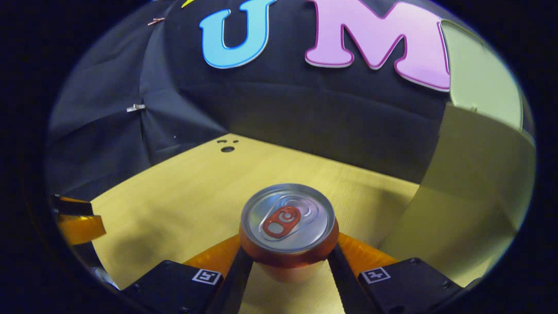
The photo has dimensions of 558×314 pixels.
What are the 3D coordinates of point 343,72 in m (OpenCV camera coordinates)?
(0.145, -0.224, 0.318)

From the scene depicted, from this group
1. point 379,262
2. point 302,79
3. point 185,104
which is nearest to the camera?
point 379,262

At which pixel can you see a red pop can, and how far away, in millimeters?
[289, 230], 83 millimeters

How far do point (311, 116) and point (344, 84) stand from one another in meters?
0.15

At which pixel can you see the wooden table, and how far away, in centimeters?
(180,204), 34.3 centimeters

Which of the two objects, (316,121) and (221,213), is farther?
(316,121)

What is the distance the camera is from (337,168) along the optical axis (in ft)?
1.59

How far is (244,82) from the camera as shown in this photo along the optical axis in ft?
1.57

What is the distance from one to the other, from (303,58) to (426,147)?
0.40 metres

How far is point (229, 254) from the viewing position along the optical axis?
91 millimetres

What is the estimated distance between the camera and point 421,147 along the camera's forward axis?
1.018 feet

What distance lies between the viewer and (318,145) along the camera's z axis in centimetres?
51.7

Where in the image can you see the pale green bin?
(474, 179)

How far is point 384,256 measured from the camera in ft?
0.24

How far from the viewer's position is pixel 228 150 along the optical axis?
62.9 cm

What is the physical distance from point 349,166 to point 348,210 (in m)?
0.21

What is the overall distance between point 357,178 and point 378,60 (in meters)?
0.36

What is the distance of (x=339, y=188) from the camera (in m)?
0.39

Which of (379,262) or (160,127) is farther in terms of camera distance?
(160,127)

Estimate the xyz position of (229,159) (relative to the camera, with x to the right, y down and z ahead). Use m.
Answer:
(-0.171, 0.008, 0.558)
